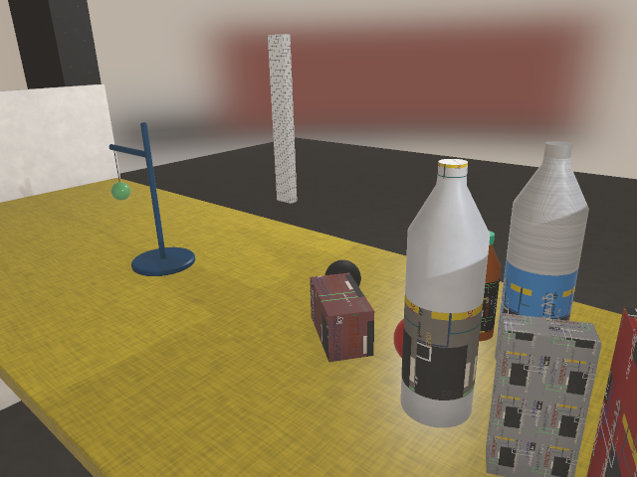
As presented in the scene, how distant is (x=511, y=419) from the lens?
496mm

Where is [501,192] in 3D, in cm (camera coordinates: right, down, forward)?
(149.0, -37.8, 406.0)

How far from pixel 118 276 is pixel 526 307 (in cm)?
77.3

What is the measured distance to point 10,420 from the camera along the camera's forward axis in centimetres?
164.9

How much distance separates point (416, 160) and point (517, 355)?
497.2 centimetres

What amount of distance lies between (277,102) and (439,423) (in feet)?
11.021

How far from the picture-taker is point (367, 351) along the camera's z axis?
72.8cm

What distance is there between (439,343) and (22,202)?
1481 millimetres

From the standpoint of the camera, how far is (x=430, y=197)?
534 millimetres

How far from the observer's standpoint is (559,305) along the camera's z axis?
63.3 centimetres

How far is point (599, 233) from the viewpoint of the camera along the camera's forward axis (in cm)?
313.8

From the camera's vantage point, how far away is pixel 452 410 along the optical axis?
58.4 cm

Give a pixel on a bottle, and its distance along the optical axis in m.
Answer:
(545, 240), 0.605 m

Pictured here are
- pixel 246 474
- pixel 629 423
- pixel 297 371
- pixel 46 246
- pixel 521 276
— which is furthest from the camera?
pixel 46 246

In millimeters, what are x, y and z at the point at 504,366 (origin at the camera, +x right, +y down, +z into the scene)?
(178, 123, 478)

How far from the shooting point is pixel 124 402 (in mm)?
648

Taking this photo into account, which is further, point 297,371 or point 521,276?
point 297,371

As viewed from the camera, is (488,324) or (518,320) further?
(488,324)
